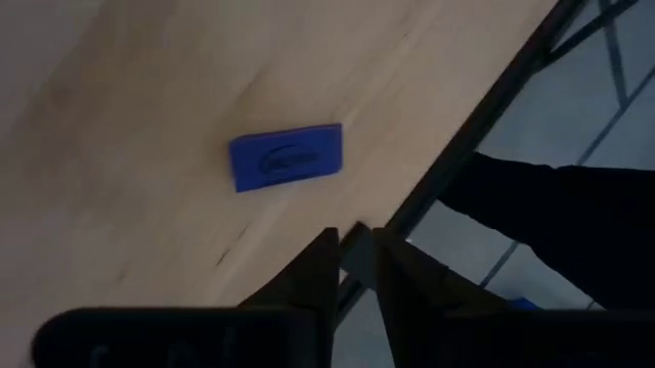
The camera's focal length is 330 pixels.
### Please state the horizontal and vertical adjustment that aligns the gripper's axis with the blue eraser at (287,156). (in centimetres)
2.8 centimetres left, 2.1 centimetres up

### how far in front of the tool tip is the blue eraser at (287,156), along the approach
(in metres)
0.035 metres

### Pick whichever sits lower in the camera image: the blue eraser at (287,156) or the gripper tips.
the gripper tips

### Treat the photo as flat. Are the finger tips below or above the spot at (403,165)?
below

